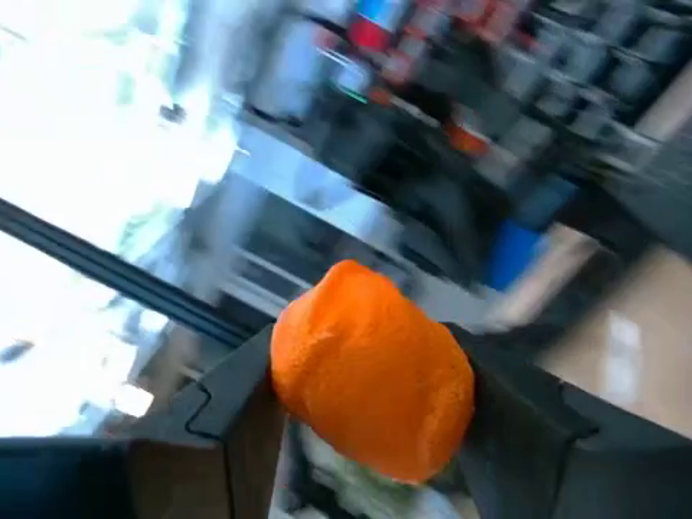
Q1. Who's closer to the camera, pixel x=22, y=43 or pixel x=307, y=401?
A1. Pixel x=307, y=401.

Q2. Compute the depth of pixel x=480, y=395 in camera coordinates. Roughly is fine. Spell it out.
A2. Eighty-two millimetres.

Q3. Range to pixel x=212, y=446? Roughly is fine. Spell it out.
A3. Fifty-four millimetres.

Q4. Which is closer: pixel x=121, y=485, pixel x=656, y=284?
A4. Pixel x=121, y=485.

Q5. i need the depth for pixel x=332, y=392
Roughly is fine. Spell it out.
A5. Seventy-eight millimetres.

